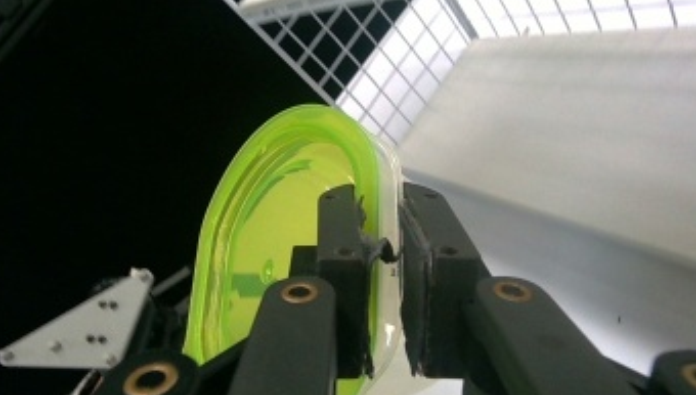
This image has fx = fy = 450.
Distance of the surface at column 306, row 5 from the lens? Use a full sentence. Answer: From the lens, the surface at column 306, row 5 is about 241 millimeters away.
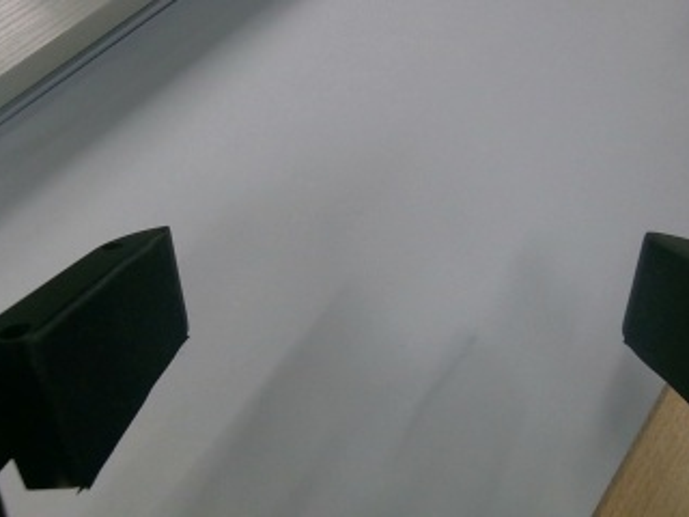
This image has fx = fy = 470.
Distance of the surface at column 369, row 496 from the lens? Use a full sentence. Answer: From the lens, the surface at column 369, row 496 is about 111 millimeters away.
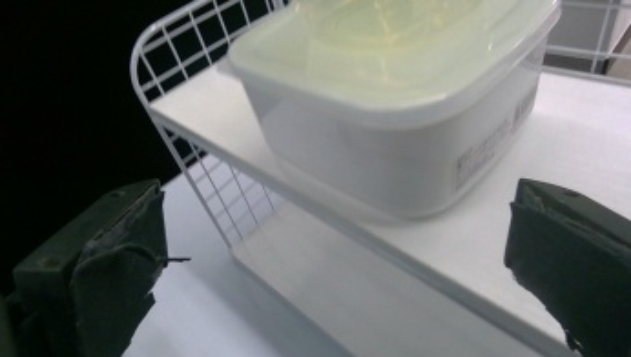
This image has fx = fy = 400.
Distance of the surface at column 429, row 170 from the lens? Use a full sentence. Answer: From the lens, the surface at column 429, row 170 is about 147 millimeters away.
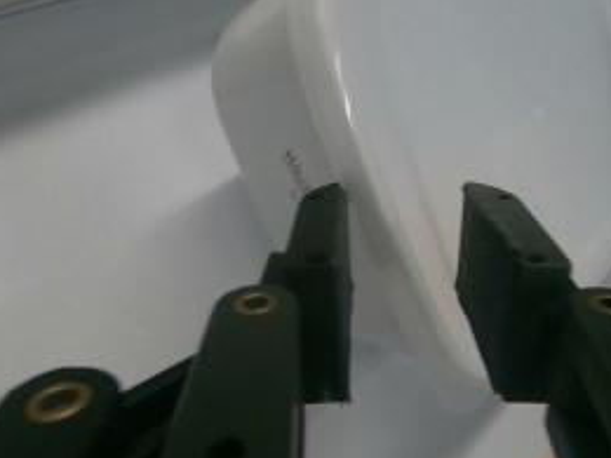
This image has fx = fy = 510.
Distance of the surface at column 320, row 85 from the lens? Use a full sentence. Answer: From the lens, the surface at column 320, row 85 is about 99 millimeters away.
